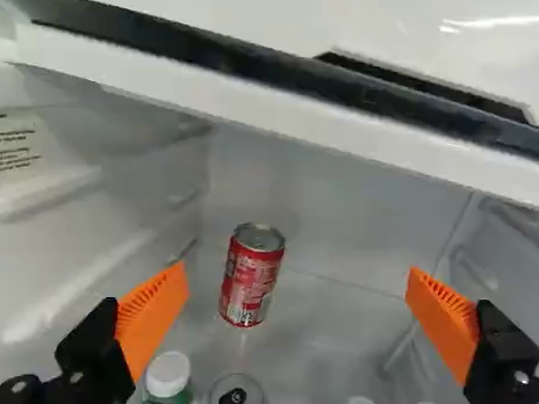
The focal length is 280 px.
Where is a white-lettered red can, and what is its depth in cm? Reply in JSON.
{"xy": [250, 278], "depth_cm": 27.6}
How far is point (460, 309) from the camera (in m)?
0.136
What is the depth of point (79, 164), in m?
0.178
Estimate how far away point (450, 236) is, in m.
0.404
